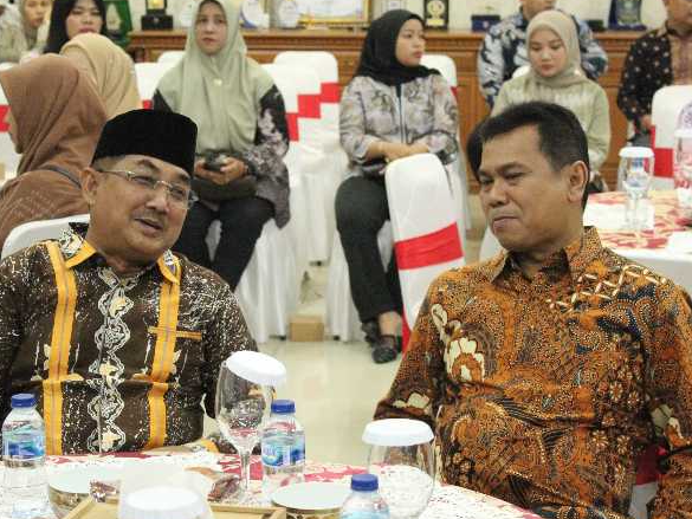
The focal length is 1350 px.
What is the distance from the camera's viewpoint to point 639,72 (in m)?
7.07

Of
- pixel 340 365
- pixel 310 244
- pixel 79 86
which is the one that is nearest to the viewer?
pixel 79 86

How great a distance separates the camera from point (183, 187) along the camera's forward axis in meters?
2.47

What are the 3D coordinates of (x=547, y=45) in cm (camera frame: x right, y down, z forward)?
(87, -93, 584)

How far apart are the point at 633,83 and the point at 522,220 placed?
196 inches

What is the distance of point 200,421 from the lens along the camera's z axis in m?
2.47

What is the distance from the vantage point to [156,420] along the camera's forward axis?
2378 mm

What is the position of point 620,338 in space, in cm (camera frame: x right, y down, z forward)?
(45, 13, 221)

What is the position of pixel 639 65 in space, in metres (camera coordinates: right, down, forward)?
(1.53, -1.01, 7.07)

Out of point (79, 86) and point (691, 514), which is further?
point (79, 86)

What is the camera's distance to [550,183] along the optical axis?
7.75 feet

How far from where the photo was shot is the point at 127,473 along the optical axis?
1.54 m

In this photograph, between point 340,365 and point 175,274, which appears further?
point 340,365

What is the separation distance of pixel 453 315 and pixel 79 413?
26.6 inches

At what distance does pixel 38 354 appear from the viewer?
7.78 feet

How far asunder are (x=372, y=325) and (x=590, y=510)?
3.42m

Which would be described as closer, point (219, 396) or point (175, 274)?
point (219, 396)

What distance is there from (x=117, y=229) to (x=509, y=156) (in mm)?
709

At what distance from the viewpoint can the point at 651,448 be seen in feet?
7.75

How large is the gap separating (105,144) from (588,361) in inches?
37.7

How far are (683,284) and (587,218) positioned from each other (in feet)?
3.73

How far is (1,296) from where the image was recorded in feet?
7.77

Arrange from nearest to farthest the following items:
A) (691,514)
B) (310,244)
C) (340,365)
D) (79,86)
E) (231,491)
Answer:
(231,491), (691,514), (79,86), (340,365), (310,244)
